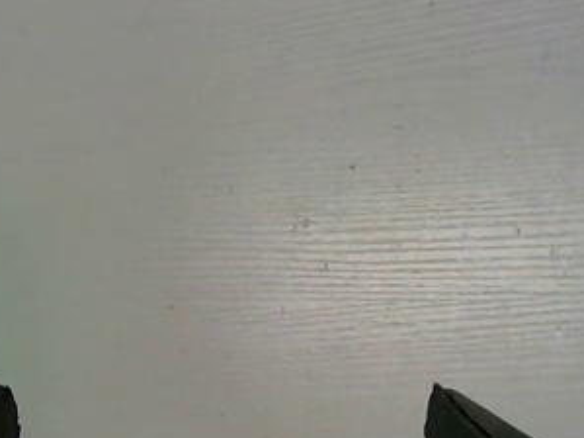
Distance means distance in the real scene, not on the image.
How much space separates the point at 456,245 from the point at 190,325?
0.12 m

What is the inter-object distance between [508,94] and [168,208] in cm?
16.1

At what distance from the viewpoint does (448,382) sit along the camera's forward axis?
1.022 ft

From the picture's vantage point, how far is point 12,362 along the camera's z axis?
1.246 feet

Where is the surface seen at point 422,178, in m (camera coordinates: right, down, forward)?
(0.055, -0.016, 0.335)

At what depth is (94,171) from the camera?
389 millimetres

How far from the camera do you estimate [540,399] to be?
0.981 feet

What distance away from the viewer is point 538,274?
0.31 m

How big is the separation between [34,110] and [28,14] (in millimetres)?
56

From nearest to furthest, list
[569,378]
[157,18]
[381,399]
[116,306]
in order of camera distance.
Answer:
[569,378], [381,399], [116,306], [157,18]

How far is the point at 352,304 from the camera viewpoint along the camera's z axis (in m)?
0.33

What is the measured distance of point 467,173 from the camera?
1.081 ft

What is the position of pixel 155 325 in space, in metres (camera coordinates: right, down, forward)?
(-0.065, 0.051, 0.359)

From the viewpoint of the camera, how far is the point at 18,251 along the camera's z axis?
1.290ft

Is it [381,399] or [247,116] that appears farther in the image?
[247,116]

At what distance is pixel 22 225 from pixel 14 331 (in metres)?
0.06

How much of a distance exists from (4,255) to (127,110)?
10.0 cm

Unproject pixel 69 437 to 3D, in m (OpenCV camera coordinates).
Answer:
(-0.109, 0.106, 0.360)

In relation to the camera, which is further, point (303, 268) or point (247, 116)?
point (247, 116)

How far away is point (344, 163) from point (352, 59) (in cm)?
4.8

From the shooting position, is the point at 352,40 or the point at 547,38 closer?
the point at 547,38

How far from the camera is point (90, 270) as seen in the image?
14.84 inches

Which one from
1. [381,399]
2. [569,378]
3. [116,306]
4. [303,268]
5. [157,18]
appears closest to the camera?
[569,378]
